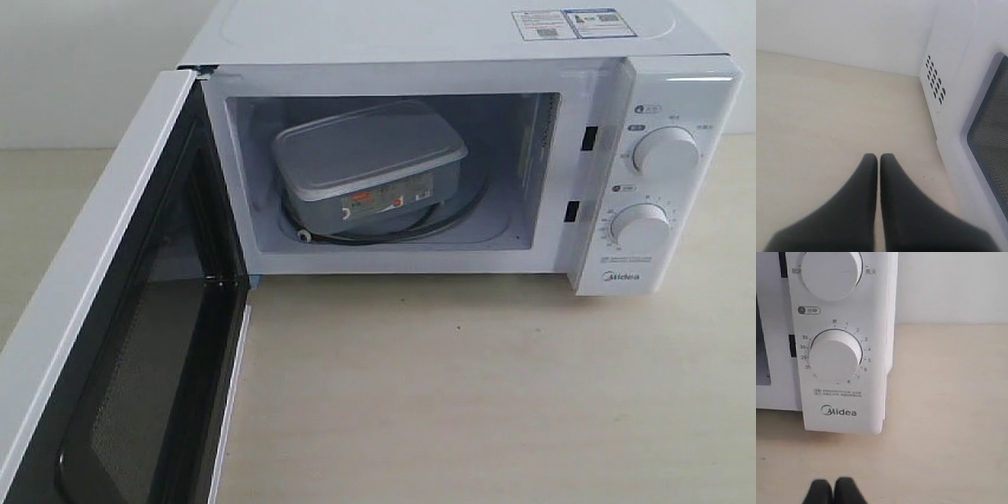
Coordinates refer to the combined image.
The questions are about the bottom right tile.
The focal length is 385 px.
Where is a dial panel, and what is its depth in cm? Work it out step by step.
Location: (839, 349)
Edge pixels: (835, 329), (835, 383)
Apparent size = 383 - 329 = 54 px
Actual size: about 4.8 cm
Depth = focal length * actual size / apparent size = 385 * 4.8 / 54 = 34.2 cm
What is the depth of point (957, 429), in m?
0.423
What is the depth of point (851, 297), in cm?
30.8
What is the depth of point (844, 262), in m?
0.283
